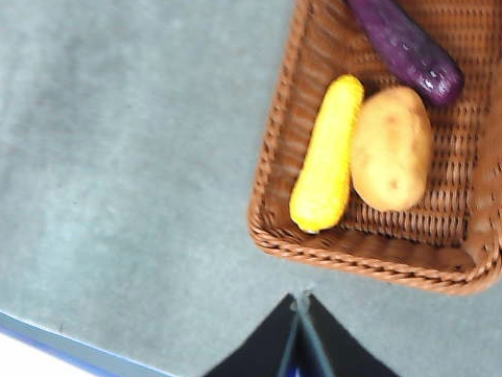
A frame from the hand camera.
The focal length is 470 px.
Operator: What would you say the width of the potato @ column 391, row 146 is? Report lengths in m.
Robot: 0.057 m
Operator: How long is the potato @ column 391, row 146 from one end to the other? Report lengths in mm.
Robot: 89 mm
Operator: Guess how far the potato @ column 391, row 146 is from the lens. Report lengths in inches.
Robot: 13.1 in
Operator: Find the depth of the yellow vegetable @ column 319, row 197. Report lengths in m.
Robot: 0.358 m
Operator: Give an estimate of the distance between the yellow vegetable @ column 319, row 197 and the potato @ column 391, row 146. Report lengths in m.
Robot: 0.067 m
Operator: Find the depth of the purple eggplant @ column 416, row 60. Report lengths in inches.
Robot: 14.0 in
